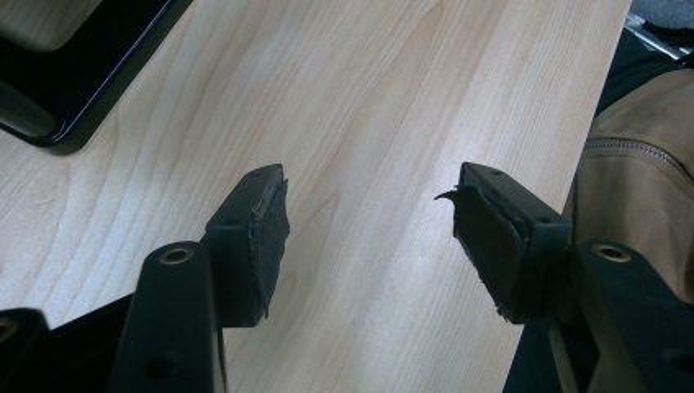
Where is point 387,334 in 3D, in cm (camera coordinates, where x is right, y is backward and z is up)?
(2.1, -18.4, -7.2)

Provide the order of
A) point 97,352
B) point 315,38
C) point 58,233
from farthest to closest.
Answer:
point 315,38
point 58,233
point 97,352

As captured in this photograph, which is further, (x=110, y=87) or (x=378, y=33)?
(x=378, y=33)

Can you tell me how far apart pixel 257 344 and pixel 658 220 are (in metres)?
0.25

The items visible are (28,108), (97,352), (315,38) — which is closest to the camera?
(97,352)

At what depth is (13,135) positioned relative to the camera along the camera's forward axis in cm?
16.4

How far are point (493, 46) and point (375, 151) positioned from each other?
108mm

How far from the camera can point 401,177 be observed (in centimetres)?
20.0

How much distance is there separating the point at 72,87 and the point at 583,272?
21.8 centimetres

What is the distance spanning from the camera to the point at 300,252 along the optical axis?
0.18 meters

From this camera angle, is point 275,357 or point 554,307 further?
point 275,357

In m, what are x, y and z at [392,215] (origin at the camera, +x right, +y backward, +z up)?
(0.025, -0.196, -0.010)

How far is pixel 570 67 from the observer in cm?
23.4

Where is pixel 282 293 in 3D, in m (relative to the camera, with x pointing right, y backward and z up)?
(-0.033, -0.179, -0.049)

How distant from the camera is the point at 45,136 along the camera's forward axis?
0.17 m

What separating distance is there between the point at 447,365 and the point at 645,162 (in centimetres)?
19.5

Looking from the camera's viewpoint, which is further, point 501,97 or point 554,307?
point 501,97

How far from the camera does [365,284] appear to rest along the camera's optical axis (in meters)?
0.19

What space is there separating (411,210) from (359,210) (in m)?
0.03

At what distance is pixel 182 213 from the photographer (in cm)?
18.0

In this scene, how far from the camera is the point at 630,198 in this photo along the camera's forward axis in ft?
0.77

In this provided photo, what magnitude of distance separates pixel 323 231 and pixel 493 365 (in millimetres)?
116

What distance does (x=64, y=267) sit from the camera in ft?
0.55
